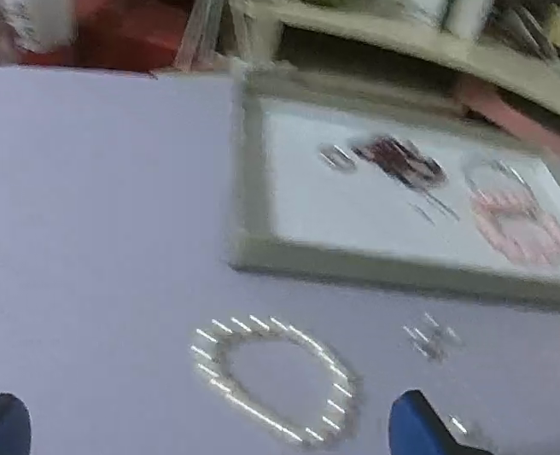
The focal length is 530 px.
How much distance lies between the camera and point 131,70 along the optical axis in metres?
0.704

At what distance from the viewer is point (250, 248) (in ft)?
0.894

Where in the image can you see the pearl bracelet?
(273, 379)

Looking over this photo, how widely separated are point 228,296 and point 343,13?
2.069 ft

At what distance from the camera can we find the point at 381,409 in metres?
0.234

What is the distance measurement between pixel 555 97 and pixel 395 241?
2.026ft

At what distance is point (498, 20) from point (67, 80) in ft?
2.902

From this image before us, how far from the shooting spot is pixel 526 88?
754 mm

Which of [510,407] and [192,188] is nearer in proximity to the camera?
[510,407]

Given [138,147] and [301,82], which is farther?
[301,82]

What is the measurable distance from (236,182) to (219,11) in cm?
46.0

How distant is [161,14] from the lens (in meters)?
0.768

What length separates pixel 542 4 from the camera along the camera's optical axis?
0.978m

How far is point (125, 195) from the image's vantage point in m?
0.312

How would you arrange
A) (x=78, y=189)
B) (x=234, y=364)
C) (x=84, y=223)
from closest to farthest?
1. (x=234, y=364)
2. (x=84, y=223)
3. (x=78, y=189)

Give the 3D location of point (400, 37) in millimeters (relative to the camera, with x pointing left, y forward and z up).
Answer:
(-190, 756, 290)

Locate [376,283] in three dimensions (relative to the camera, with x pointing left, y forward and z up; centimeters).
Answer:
(-5.5, 29.4, -3.1)

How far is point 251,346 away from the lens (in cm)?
24.6
